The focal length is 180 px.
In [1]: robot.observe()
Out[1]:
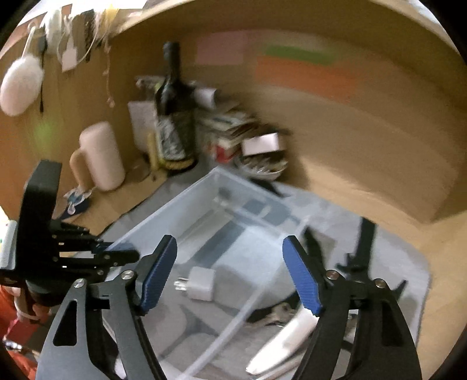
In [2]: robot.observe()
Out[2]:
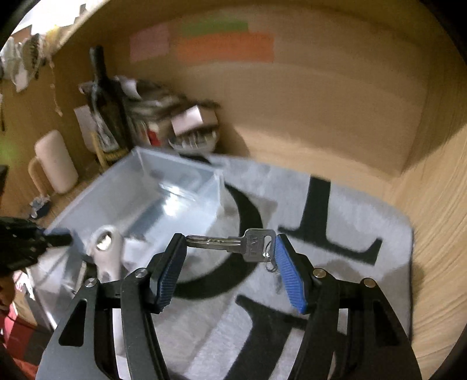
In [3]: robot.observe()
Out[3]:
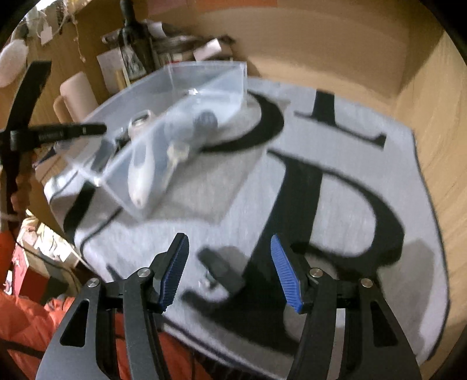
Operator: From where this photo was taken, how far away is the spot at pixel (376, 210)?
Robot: 144mm.
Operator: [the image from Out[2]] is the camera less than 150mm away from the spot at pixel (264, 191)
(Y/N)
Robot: N.
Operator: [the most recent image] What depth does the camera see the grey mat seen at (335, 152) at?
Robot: 201mm.
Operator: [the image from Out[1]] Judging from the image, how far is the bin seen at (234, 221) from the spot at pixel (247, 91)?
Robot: 289mm.
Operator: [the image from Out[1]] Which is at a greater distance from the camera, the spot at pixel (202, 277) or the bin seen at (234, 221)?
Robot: The bin seen at (234, 221).
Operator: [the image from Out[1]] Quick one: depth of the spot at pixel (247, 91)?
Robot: 365mm.
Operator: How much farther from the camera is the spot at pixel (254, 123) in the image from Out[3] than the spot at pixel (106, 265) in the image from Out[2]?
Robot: 81mm.
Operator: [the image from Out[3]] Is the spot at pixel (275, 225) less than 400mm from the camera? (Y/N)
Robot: Y.
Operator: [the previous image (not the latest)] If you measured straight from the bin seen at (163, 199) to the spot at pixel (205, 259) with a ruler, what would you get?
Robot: 131mm.
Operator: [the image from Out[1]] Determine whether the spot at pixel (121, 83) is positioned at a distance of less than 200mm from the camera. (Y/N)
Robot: N.
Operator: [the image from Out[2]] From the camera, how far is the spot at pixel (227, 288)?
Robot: 183mm.
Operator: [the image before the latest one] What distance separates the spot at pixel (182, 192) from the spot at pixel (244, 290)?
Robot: 171mm.
